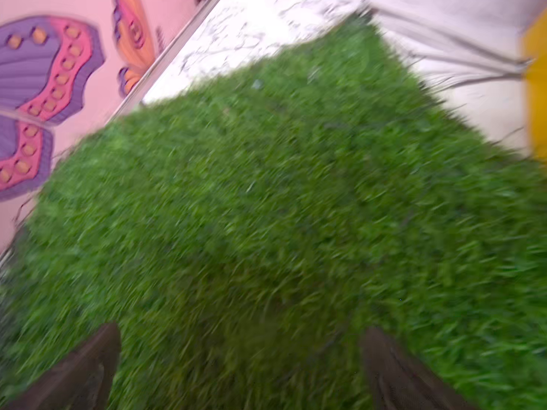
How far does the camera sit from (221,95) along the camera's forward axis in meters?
0.210

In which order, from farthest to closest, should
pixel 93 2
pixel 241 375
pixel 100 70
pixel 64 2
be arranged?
pixel 100 70
pixel 93 2
pixel 64 2
pixel 241 375

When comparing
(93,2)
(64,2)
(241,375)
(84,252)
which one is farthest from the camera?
(93,2)

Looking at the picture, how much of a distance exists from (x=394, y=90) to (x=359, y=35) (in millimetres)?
72

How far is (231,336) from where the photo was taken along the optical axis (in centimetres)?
13.0

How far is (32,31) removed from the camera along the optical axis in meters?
0.183

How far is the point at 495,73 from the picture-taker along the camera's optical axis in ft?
0.778

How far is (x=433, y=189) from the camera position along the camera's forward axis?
6.39 inches

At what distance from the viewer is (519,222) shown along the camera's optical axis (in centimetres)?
14.1

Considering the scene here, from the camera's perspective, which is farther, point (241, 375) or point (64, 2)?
point (64, 2)

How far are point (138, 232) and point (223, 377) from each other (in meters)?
0.092

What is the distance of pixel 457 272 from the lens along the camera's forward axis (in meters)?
0.139

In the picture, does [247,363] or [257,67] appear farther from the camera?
[257,67]

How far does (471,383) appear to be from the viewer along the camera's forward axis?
12.2 cm

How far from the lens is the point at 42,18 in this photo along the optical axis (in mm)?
187

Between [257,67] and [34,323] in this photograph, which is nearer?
[34,323]

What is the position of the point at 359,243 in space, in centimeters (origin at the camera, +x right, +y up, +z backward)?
(4.7, -2.0, -15.2)

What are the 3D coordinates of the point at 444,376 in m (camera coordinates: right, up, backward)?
(0.073, -0.069, -0.123)

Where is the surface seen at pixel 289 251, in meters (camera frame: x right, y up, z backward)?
(0.008, -0.025, -0.150)

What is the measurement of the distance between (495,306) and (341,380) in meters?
0.077

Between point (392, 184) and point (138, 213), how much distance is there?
0.164 metres

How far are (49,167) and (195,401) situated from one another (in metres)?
0.256

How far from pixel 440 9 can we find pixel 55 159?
0.426 m
